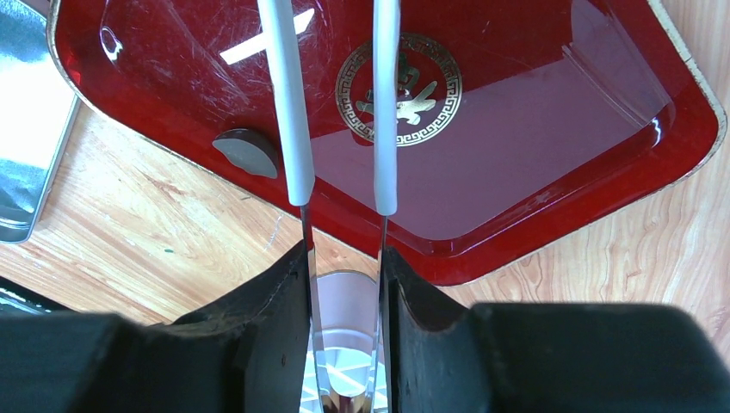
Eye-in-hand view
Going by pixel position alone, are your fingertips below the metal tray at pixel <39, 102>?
Yep
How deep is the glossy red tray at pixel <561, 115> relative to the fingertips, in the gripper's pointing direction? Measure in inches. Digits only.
2.3
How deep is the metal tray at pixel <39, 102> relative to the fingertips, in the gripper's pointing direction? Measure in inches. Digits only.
2.6
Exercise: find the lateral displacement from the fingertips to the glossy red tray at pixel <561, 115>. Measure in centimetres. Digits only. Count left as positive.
-9.8
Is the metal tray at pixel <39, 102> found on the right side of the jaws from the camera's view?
Nope
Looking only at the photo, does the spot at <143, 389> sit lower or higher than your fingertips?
Lower
